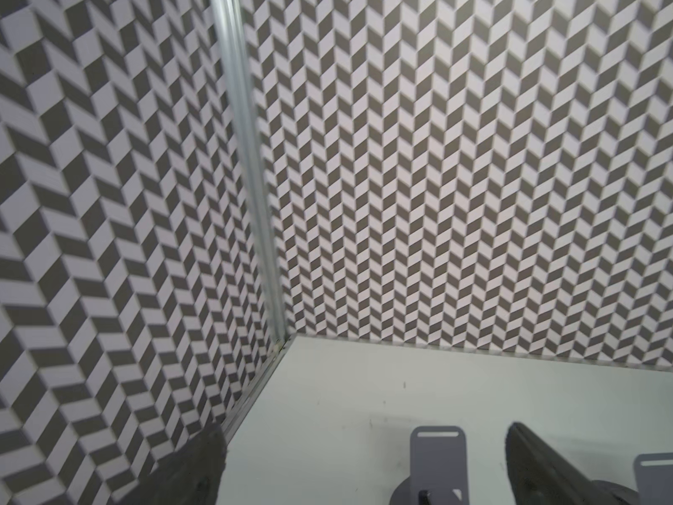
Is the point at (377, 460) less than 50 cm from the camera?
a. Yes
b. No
a
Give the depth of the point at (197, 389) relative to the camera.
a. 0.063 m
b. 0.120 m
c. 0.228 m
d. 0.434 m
d
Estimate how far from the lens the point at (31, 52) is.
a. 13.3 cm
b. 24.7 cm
b
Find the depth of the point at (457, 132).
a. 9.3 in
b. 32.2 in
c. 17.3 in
c
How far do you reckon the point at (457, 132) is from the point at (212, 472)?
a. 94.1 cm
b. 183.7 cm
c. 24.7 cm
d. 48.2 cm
d
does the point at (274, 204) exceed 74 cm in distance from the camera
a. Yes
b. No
b
